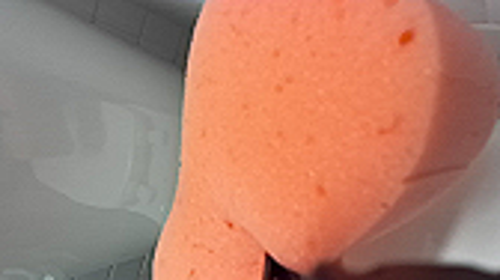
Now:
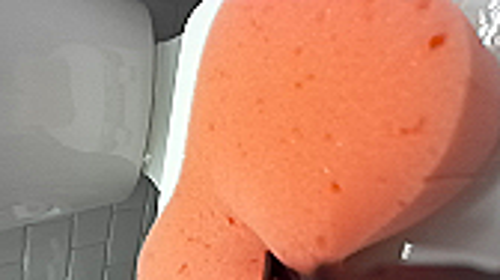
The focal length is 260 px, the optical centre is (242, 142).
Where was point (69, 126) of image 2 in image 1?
[99, 188]
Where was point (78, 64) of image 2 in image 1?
[116, 130]
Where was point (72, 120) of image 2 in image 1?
[102, 182]
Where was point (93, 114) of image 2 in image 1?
[122, 176]
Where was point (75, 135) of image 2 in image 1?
[102, 195]
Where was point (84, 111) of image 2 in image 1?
[114, 173]
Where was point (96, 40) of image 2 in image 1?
[135, 107]
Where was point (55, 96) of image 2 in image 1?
[91, 161]
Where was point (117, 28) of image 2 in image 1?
[154, 95]
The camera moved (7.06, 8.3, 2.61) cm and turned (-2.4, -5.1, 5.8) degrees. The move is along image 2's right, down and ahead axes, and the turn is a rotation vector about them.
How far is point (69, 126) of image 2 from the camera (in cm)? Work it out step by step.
Same point in image 1: (99, 188)
Lens distortion: small
With the camera's turn undone = (99, 188) rotated by (2.4, 5.1, -5.8) degrees = (133, 188)
Parallax in x = 133 - 69 = 64 px
Pixels from centre = 133 - 242 = -109 px
Depth = (focal length * move right - pixels from centre * move ahead) / parallax = (260 * 7.06 - (-109) * 2.61) / 64 = (1835.6 - (-284.49)) / 64 = 2120.09 / 64 = 33.1 cm
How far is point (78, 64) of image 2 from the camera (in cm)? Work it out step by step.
Same point in image 1: (116, 130)
Lens distortion: small
With the camera's turn undone = (116, 130) rotated by (2.4, 5.1, -5.8) degrees = (142, 131)
Parallax in y = 131 - 64 = 67 px
Pixels from centre = 131 - 142 = -11 px
Depth = (focal length * move down - pixels from centre * move ahead) / parallax = (260 * 8.3 - (-11) * 2.61) / 67 = (2158 - (-28.71)) / 67 = 2186.71 / 67 = 32.6 cm
